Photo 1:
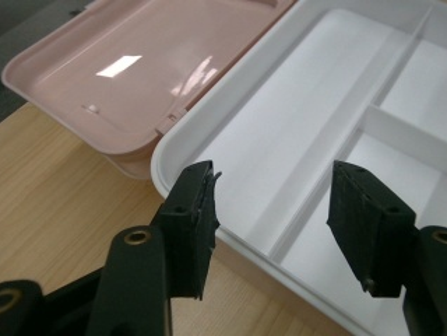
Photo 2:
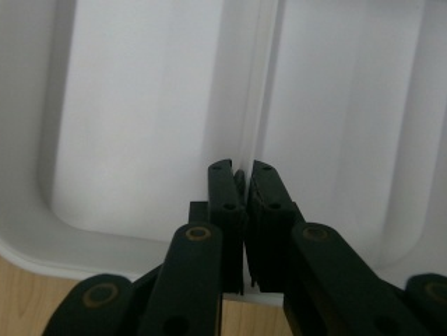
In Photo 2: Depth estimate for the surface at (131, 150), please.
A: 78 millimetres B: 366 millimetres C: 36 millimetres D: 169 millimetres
D: 169 millimetres
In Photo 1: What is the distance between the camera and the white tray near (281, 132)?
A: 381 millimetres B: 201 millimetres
B: 201 millimetres
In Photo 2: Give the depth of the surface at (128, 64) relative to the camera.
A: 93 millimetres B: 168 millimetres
B: 168 millimetres
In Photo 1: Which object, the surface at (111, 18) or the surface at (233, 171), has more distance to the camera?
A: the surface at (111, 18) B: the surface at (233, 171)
A: the surface at (111, 18)
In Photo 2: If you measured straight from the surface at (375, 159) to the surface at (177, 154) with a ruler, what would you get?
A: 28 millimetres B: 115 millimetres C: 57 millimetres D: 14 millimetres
B: 115 millimetres
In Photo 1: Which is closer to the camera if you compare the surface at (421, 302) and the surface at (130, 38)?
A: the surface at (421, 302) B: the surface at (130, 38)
A: the surface at (421, 302)
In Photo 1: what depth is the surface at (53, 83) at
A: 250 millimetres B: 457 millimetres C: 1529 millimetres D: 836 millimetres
A: 250 millimetres
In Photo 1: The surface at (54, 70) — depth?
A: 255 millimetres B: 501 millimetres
A: 255 millimetres
